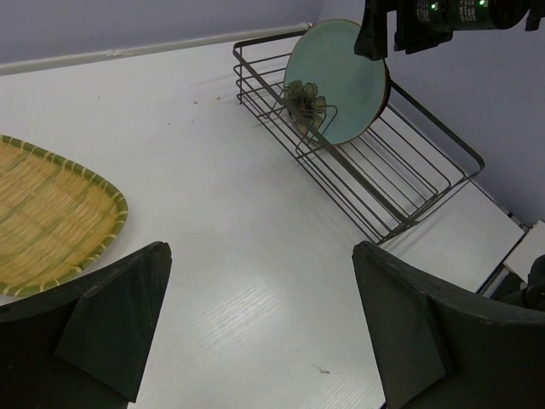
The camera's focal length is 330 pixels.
Q1. So how far away from us is point (31, 388) in this picture? Round it.
A1. 7 centimeters

Q2. depth of point (428, 77)
Round it.
A2. 75 centimeters

Q3. Check which of point (114, 44) and point (104, 224) is farther from the camera.
A3. point (114, 44)

